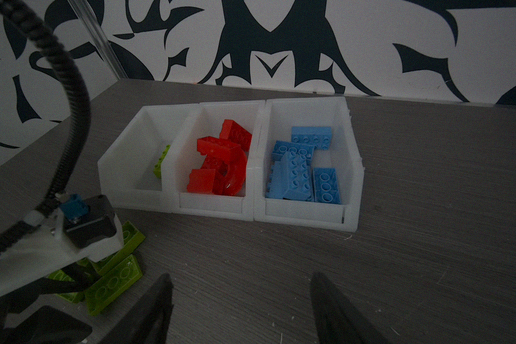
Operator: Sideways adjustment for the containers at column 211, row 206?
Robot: 1.6 inches left.
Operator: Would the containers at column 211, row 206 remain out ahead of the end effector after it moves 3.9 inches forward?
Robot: Yes.
